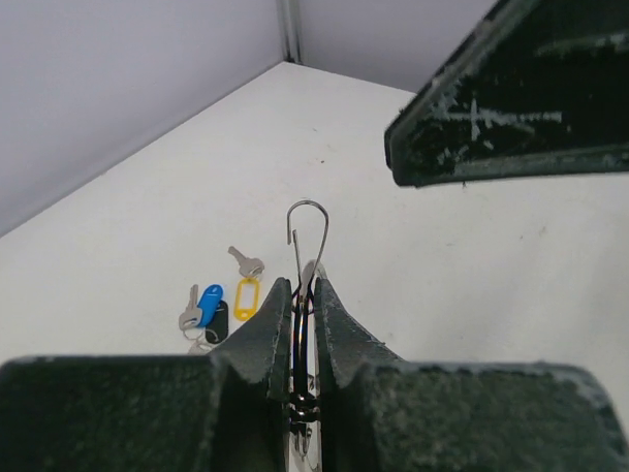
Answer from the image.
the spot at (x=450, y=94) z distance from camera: 9 cm.
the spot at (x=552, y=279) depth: 38 cm.
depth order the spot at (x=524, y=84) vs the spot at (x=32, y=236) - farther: The spot at (x=32, y=236).
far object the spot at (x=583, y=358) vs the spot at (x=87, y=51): The spot at (x=87, y=51).
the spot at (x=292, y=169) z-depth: 54 cm.
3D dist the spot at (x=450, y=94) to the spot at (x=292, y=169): 46 cm.
